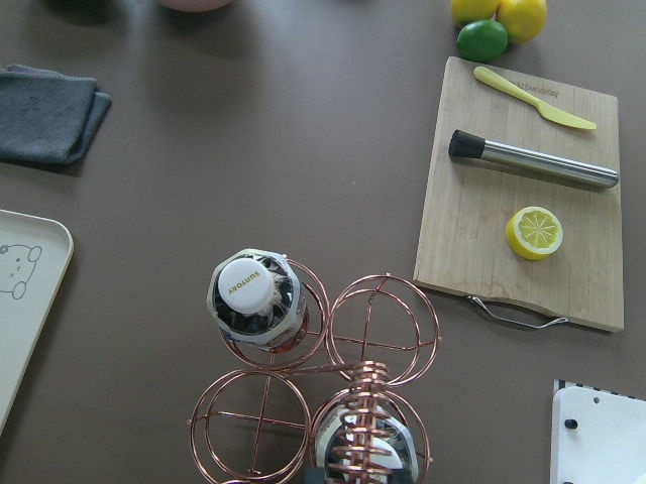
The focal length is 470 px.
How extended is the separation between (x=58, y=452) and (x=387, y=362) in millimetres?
329

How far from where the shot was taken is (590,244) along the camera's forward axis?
1.823 ft

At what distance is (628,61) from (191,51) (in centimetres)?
62.3

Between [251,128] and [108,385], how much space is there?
1.085ft

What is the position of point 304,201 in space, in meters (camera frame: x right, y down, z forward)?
(-0.023, -0.051, 0.553)

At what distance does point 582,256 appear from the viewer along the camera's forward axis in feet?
1.798

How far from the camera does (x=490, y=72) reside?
63.3 cm

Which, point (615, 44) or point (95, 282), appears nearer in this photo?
point (95, 282)

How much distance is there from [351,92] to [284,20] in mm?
146

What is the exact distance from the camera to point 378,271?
531mm

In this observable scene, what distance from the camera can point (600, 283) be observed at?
0.538m

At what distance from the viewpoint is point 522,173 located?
0.580m

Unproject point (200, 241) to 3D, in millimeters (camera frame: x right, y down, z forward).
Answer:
(-137, -4, 523)

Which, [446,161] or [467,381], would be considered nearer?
[467,381]

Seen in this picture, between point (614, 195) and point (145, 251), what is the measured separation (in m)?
0.568

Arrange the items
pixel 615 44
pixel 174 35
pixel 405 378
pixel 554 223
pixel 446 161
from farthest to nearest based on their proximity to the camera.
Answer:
pixel 615 44 > pixel 174 35 > pixel 446 161 > pixel 554 223 > pixel 405 378

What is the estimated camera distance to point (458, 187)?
56.5 cm

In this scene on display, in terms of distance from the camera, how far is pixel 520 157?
564mm

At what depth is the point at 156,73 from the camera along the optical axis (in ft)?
1.955

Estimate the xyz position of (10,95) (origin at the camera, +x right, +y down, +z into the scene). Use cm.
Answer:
(-37.2, -17.8, 55.5)

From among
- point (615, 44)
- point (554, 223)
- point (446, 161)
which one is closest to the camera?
point (554, 223)

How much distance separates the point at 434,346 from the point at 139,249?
33.6 cm

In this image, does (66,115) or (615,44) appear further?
(615,44)
